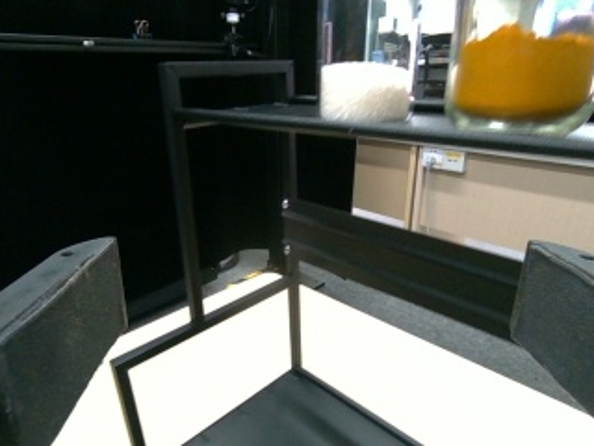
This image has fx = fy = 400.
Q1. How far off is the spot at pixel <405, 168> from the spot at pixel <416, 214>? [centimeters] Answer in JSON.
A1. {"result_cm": 21}

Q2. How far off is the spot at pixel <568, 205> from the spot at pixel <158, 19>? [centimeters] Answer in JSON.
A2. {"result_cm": 148}

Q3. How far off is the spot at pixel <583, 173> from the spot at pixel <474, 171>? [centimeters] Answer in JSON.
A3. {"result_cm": 35}

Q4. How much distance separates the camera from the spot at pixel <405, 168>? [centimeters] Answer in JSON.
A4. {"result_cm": 183}

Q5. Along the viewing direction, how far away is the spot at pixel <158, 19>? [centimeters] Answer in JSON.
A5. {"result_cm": 122}

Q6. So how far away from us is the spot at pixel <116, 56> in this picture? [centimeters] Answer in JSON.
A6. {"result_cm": 109}

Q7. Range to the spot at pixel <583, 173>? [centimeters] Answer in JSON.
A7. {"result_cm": 136}

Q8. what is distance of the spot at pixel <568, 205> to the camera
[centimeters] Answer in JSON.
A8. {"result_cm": 141}

